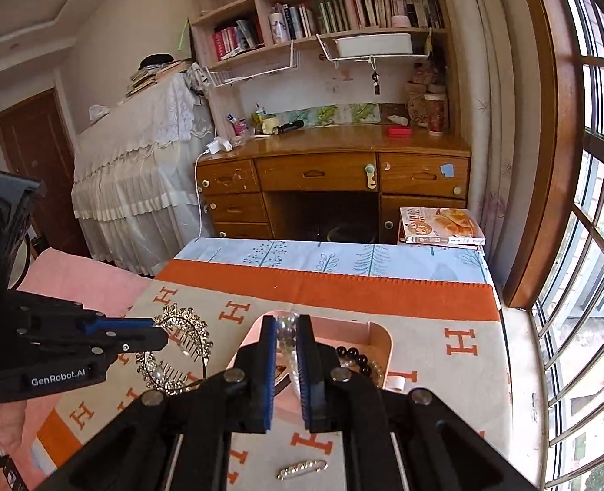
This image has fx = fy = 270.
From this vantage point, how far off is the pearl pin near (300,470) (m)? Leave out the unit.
0.204
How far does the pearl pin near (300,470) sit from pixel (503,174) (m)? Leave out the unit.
0.953
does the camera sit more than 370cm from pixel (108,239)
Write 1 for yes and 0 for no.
0
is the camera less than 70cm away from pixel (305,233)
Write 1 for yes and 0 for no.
0
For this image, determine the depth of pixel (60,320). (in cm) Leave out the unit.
12.2
